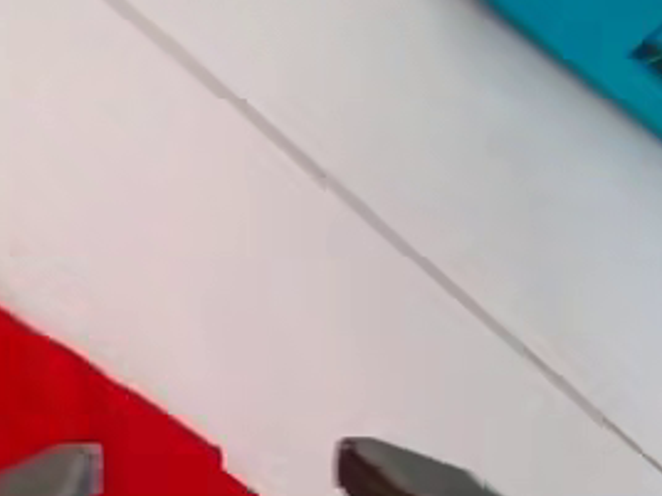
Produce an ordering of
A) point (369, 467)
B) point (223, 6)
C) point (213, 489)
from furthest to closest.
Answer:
point (223, 6) → point (213, 489) → point (369, 467)

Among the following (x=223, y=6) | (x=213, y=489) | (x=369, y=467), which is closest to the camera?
(x=369, y=467)

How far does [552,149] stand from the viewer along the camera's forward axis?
23.9 cm

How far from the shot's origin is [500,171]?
0.230 meters

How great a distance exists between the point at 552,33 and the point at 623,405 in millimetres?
95

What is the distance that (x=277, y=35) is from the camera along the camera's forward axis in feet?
0.724

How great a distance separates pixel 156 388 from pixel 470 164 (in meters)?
0.096

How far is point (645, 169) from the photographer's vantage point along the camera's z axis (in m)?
0.249

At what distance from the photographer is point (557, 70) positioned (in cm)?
25.2

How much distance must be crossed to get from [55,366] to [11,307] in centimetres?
1.3

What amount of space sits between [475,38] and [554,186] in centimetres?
4.1

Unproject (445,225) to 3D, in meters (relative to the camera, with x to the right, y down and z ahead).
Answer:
(0.024, -0.004, 0.216)

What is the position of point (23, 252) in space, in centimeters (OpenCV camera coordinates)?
(-5.4, 0.1, 16.7)

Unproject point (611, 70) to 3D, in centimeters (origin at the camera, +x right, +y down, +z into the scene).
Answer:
(6.8, -4.3, 26.0)

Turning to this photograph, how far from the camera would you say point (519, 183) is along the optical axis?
230mm

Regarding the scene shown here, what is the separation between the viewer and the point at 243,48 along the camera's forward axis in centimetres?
21.5

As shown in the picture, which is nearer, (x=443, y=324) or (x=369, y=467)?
(x=369, y=467)

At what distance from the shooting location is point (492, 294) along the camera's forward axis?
0.699 ft

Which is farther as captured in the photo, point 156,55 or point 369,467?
point 156,55

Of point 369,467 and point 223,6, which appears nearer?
point 369,467

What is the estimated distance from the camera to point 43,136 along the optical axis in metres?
0.182
